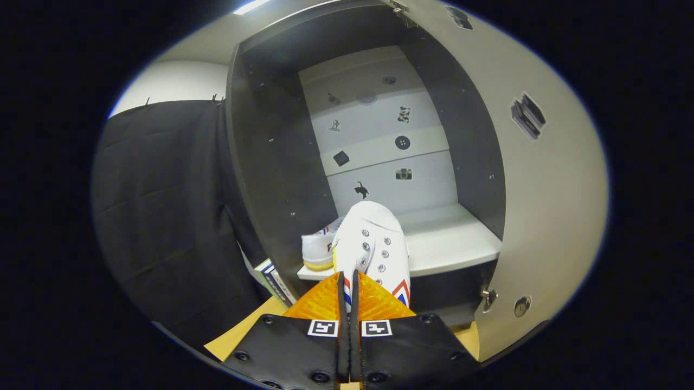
the spot at (308,185) range from camera: 40 cm.
the spot at (308,108)/the spot at (362,85) farther from lens: The spot at (308,108).
farther target (the spot at (409,176), the spot at (313,332)): The spot at (409,176).
depth reading for the spot at (425,102): 37 cm.
